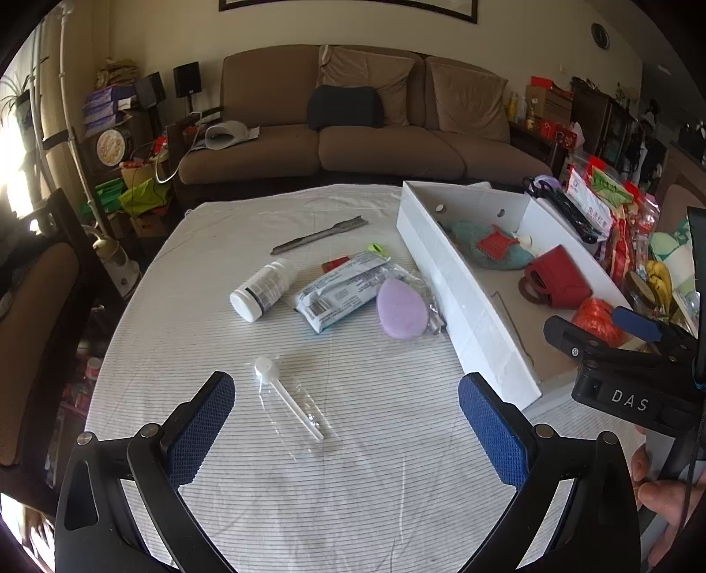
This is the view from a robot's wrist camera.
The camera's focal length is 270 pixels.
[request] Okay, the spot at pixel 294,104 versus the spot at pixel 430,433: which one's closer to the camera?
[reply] the spot at pixel 430,433
